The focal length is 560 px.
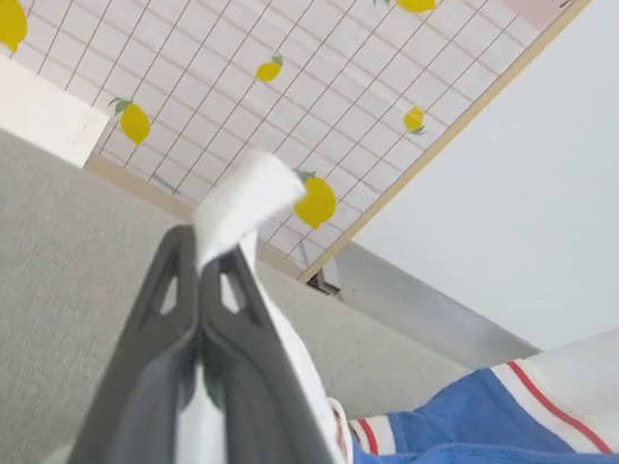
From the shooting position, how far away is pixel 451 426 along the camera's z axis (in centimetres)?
33.9

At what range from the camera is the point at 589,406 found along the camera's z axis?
0.33 meters

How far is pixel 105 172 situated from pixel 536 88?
79.3cm

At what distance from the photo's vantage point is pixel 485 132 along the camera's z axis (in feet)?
3.81

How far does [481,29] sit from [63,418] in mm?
788

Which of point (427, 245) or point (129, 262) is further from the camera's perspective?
point (427, 245)

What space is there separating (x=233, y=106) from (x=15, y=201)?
1.921 feet

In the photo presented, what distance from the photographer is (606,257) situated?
1.38 m

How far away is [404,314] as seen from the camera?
1.34m

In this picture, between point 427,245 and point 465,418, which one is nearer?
point 465,418

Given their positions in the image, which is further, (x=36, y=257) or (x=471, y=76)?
(x=471, y=76)

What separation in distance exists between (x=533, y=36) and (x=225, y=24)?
43.4 centimetres

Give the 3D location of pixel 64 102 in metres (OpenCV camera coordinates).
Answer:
(-0.379, -0.206, 0.812)

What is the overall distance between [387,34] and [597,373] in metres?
0.61

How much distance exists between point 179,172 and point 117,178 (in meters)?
0.11

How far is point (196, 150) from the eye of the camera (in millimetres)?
917

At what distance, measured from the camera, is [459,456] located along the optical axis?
0.28 meters

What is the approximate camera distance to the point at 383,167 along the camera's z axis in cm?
96.5

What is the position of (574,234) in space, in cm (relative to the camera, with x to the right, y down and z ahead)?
(55.0, 0.2, 133.4)

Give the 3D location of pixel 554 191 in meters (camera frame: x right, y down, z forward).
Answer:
(0.483, -0.086, 1.260)

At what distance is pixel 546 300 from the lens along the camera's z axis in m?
1.45

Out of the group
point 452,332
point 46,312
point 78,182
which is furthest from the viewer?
point 452,332

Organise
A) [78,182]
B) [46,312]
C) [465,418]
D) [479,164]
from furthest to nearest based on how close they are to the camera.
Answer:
[479,164] → [78,182] → [465,418] → [46,312]
